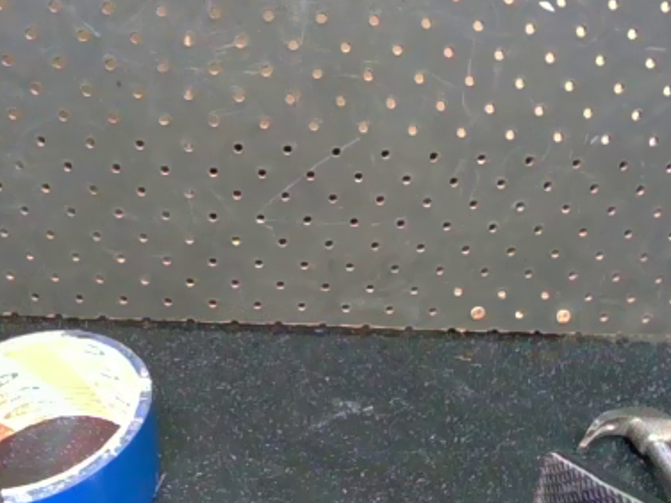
Which image half, right or left, should the arm drop a lid in so it shares a side with the tape roll?
Left
Would turning the camera to the right make the tape roll drift toward the edge of the frame?
Yes
